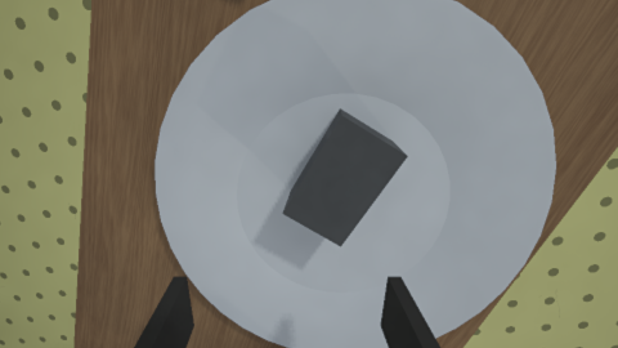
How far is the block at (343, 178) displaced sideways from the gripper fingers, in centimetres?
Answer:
right: 2.6 centimetres
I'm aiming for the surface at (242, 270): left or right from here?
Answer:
left
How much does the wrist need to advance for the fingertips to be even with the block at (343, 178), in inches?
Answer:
1.9 inches
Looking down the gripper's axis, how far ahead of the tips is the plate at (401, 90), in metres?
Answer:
0.079 metres
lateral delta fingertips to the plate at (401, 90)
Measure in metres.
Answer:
right: 0.058 metres
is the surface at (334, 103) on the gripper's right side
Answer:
yes
